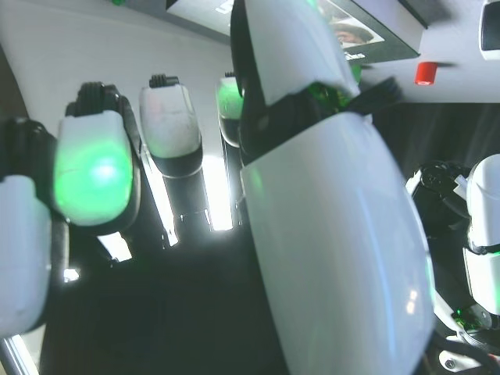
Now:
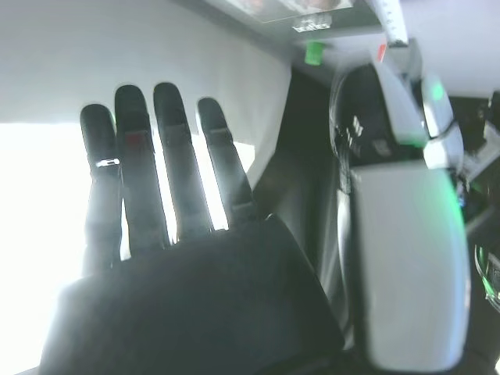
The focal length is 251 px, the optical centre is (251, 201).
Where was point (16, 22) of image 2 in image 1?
[89, 79]
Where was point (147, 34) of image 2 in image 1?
[190, 77]
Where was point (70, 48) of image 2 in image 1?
[130, 95]
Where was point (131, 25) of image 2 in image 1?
[178, 71]
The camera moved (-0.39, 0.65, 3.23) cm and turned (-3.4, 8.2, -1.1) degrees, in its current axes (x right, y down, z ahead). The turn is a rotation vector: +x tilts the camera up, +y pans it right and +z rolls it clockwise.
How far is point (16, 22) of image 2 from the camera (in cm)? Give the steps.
Same point in image 1: (89, 79)
Lens distortion: too large to triangulate
Depth by eye ≈ 23.5 cm
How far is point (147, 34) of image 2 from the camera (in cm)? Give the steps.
Same point in image 1: (190, 77)
Lens distortion: too large to triangulate
Depth by eye ≈ 32.7 cm
